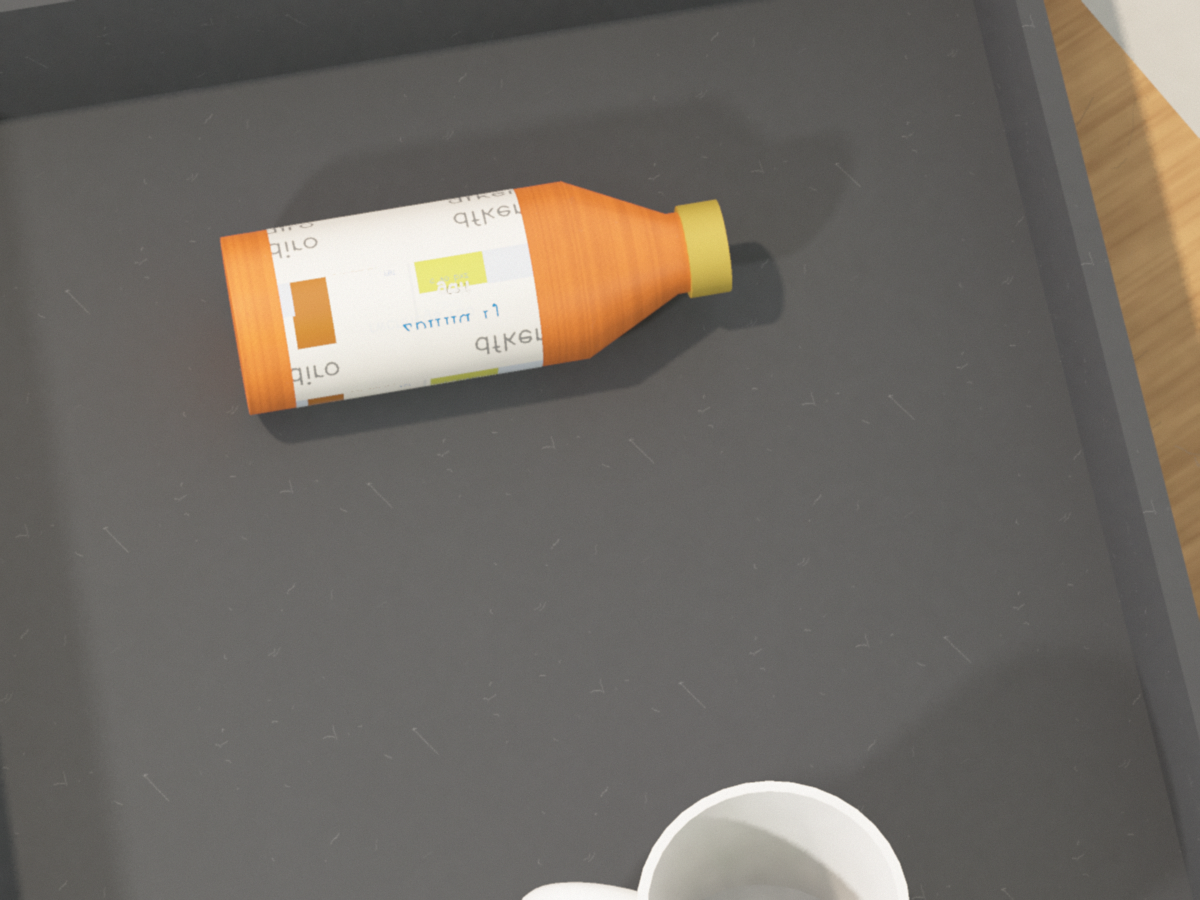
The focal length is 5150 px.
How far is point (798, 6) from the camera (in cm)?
172.8
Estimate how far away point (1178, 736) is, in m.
1.580
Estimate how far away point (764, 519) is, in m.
1.653
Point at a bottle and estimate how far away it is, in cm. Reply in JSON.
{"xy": [457, 289], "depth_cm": 162.4}
